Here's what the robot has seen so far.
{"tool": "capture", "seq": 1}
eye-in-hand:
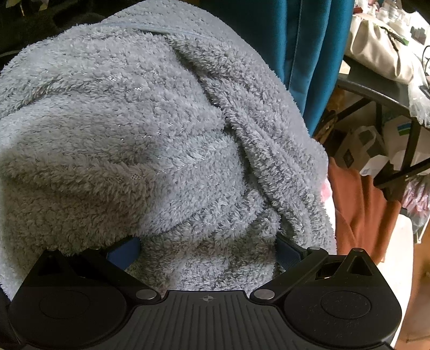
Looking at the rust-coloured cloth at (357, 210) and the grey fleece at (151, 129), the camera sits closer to the grey fleece.
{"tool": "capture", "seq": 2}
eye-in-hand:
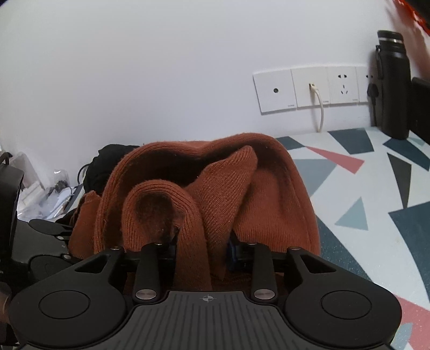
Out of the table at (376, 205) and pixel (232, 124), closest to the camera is the table at (376, 205).
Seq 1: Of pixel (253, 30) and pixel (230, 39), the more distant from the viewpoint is pixel (253, 30).
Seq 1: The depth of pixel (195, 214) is 13 centimeters.
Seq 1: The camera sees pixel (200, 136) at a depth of 13 centimeters.
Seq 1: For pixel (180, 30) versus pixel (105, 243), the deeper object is pixel (180, 30).
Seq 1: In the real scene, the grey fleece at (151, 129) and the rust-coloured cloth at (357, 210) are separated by 42 centimeters, point to point.
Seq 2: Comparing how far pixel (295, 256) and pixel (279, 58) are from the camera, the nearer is pixel (295, 256).
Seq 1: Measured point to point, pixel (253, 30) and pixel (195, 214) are 21 centimeters apart.
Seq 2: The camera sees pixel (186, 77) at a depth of 42 centimeters.
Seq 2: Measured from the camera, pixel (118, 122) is 50 centimeters away.
